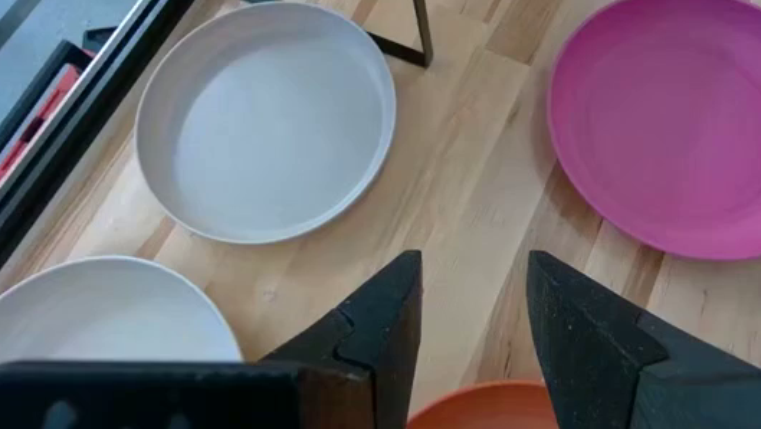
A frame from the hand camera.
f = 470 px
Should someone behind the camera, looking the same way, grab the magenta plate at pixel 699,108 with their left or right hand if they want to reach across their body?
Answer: left
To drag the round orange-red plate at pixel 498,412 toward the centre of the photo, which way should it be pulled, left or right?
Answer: left
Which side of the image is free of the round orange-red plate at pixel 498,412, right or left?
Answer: left
